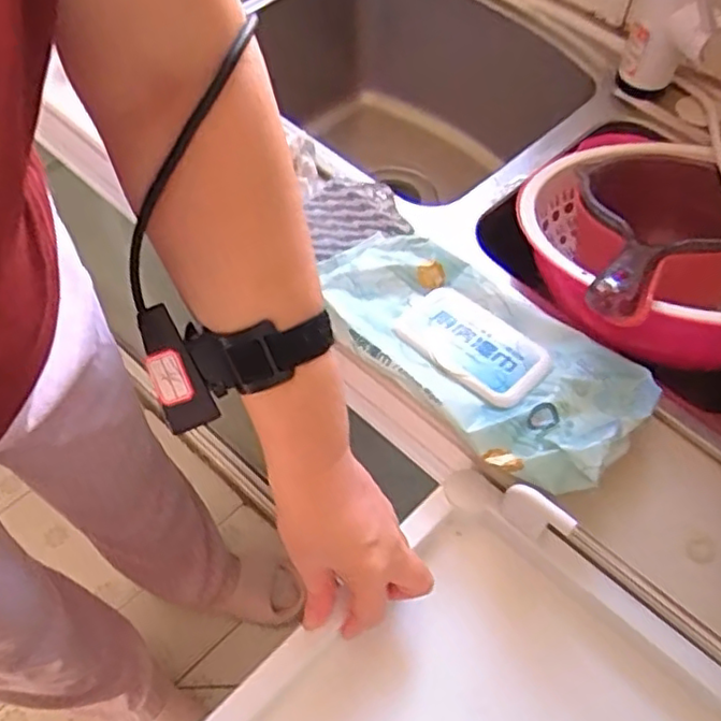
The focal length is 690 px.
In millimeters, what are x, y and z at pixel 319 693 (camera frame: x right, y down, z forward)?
(-29, 231, 452)

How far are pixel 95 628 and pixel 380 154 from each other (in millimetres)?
784

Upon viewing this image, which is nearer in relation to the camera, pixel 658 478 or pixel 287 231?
pixel 287 231

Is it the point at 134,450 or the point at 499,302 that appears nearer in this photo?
the point at 499,302

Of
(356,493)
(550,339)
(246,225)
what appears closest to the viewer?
(246,225)

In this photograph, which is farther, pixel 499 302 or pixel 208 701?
pixel 208 701

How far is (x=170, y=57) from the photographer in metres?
0.310

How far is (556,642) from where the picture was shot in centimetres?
45.2

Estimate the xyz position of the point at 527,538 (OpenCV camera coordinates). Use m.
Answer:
(0.120, 0.129, 0.479)

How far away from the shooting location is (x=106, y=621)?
0.961m

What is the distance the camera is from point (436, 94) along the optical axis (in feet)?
3.111

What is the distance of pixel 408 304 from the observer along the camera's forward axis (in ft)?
1.784

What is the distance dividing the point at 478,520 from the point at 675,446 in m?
0.158

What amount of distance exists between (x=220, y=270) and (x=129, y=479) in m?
0.514

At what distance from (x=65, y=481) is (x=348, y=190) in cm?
41.8

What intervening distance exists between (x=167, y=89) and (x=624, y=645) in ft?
1.383

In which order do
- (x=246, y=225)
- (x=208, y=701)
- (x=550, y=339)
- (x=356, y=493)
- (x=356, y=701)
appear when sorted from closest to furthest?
(x=246, y=225) < (x=356, y=493) < (x=356, y=701) < (x=550, y=339) < (x=208, y=701)

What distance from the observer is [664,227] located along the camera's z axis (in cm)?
67.1

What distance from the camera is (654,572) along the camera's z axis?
0.447 meters

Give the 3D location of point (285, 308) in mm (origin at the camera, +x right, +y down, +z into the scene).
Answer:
(-39, -25, 365)

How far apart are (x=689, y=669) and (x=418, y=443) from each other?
0.258 meters

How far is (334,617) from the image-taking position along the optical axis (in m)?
0.441

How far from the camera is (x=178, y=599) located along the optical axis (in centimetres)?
106.8
